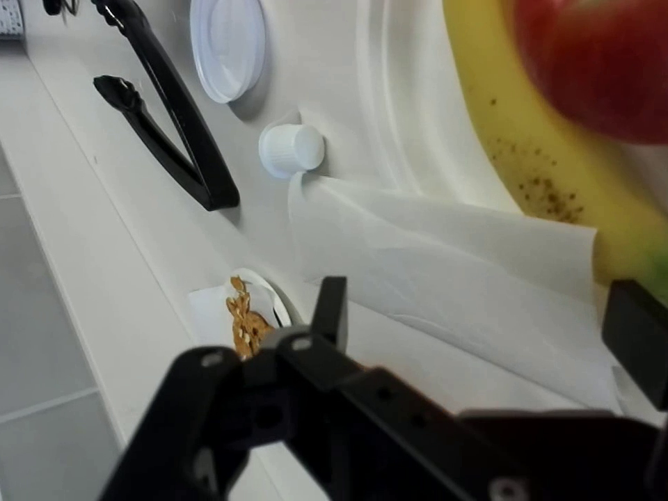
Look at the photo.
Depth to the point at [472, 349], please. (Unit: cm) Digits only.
23.0
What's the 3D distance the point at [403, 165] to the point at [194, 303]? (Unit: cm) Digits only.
28.6
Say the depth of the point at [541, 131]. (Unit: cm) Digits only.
15.6
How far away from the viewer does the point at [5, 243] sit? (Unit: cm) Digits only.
72.6
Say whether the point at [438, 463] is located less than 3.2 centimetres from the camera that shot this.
no
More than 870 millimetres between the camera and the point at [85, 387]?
no
